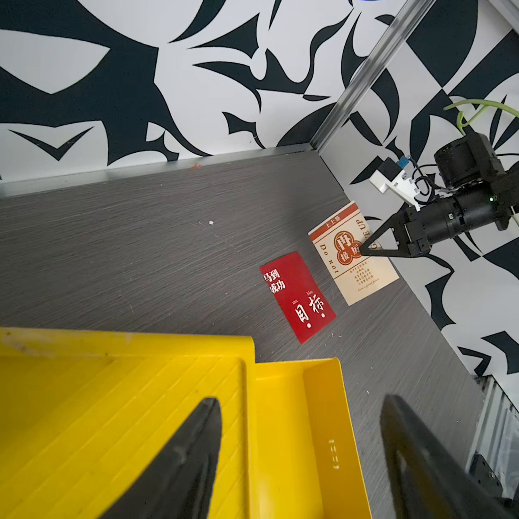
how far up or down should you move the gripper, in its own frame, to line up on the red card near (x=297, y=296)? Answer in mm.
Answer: 221 mm down.
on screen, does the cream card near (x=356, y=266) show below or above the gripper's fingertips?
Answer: Above.
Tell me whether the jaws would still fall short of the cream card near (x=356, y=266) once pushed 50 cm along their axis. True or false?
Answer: False.
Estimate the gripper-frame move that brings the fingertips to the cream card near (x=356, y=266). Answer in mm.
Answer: 100 mm to the right, 154 mm down and 359 mm forward.
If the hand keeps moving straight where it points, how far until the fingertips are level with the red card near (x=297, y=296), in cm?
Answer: 37.2 cm.
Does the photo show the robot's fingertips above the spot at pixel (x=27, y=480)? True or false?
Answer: True.
